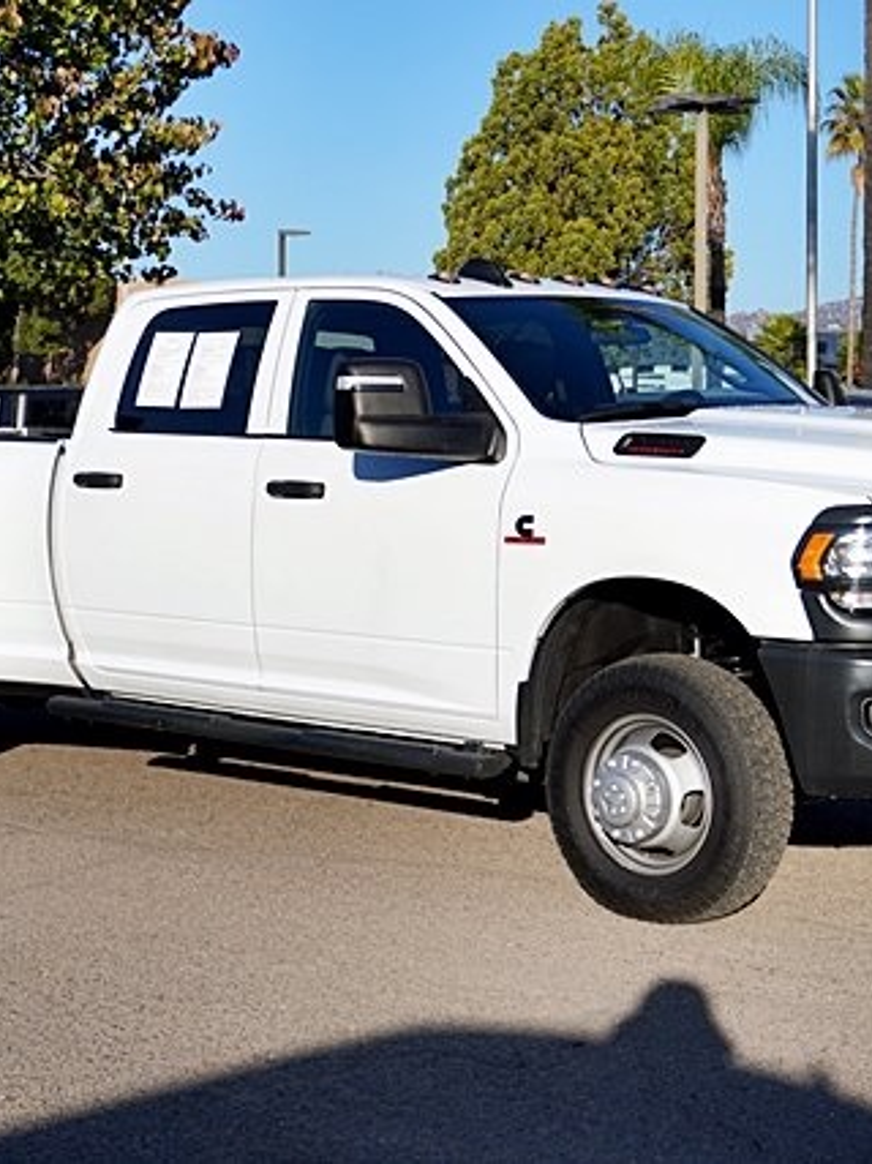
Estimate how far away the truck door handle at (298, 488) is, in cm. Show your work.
Edge pixels: (264, 489), (325, 489)
Real span ≈ 20.4 cm
Span in pixels = 325 − 264 = 61 px
Focal length ≈ 2180 px
Distance = focal length × real span / span in pixels = 2180 × 20.4 / 61 = 729.0 cm
